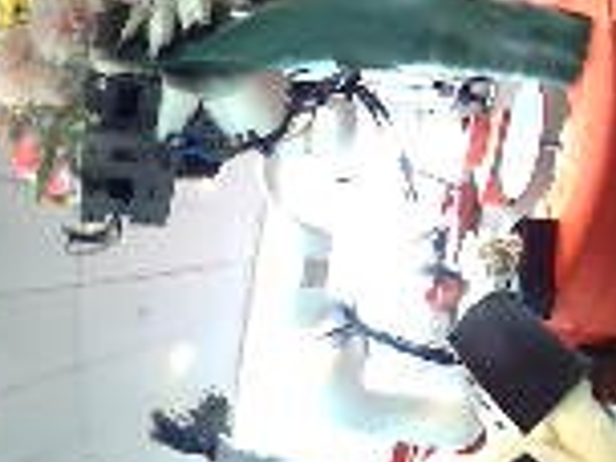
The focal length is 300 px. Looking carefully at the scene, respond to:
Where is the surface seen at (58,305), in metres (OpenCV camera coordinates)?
(-1.383, 0.428, 1.391)

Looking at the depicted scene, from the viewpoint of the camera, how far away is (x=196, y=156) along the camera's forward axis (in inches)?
7.16

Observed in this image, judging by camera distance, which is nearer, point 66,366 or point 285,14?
point 285,14

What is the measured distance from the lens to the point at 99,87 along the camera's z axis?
14.3cm

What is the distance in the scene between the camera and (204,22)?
4.80 inches

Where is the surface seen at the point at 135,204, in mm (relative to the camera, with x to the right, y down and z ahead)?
(-106, -15, 174)

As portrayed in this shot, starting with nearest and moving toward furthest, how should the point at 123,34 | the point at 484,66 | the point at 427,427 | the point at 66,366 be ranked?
the point at 484,66, the point at 123,34, the point at 427,427, the point at 66,366

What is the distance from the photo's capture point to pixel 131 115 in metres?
0.153

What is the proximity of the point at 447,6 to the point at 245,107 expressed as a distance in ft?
0.360

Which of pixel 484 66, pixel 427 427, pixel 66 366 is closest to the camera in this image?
pixel 484 66

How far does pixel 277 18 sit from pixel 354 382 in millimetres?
422

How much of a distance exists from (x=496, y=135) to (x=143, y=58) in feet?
11.148

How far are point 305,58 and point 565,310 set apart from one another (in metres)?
1.294

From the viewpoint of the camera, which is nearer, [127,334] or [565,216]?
[565,216]

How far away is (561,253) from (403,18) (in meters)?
1.152

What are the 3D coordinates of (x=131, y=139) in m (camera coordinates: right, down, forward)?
(-0.101, -0.051, 0.155)

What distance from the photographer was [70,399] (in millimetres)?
1447

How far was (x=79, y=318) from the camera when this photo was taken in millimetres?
1525

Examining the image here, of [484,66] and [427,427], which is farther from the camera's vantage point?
[427,427]

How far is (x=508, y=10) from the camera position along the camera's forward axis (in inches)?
2.99

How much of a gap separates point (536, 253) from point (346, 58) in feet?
3.771

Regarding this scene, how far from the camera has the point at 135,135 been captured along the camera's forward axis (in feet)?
0.512

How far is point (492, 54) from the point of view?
0.087 metres
